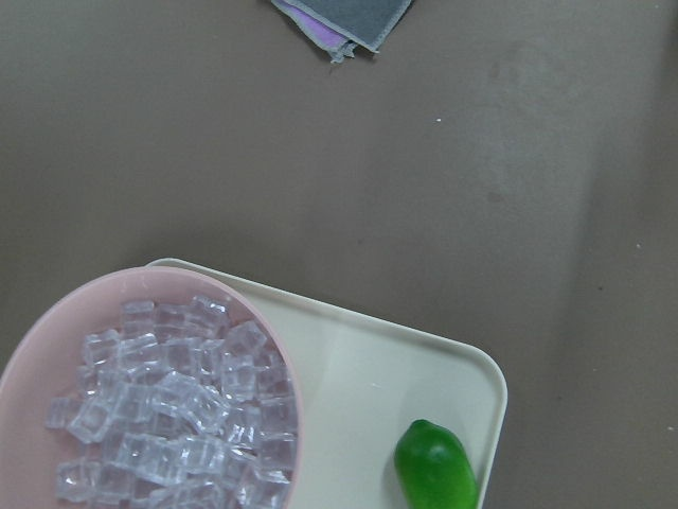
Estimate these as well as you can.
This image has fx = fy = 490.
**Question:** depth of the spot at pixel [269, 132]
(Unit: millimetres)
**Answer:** 430mm

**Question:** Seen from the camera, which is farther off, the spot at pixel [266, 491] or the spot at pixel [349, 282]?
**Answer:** the spot at pixel [349, 282]

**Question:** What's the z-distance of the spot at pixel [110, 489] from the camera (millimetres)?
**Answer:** 318mm

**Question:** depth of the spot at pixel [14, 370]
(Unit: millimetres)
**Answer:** 302mm

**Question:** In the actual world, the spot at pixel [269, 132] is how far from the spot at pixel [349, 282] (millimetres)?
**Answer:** 152mm

